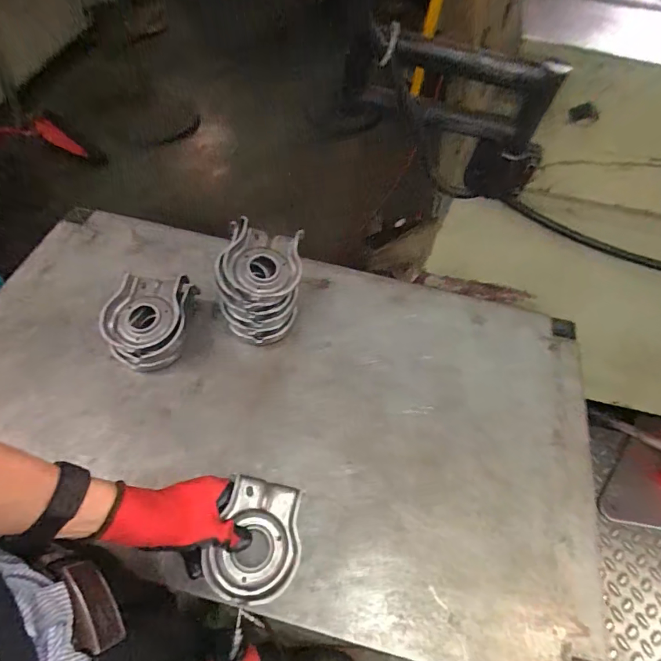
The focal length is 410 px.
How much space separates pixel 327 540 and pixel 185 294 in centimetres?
39.3

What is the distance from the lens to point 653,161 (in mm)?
468

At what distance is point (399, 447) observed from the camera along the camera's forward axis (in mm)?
551

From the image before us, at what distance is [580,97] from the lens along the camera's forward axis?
1.386ft

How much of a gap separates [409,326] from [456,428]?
6.98 inches

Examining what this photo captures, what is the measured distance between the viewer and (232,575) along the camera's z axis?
441 mm

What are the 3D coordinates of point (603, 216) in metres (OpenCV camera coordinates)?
(0.370, -0.154, 0.555)

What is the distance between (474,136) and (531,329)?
1.073 feet

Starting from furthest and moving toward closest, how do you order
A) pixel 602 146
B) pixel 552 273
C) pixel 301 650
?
pixel 301 650 → pixel 552 273 → pixel 602 146

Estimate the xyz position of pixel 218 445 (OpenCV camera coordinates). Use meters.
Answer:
(-0.145, 0.149, 0.534)

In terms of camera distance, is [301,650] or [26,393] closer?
[26,393]

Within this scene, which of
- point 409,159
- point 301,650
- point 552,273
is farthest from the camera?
point 301,650

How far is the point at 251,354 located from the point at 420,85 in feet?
1.34

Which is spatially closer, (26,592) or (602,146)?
(26,592)

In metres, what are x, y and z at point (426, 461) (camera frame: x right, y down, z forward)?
(0.127, 0.174, 0.543)

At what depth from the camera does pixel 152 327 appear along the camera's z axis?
580mm

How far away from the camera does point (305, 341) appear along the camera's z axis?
632 millimetres

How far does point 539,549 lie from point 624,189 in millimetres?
452

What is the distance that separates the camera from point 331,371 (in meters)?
0.61

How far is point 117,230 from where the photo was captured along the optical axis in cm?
73.9

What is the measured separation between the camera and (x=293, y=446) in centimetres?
54.0

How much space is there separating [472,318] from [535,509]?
0.963ft

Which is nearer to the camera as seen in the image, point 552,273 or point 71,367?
point 71,367
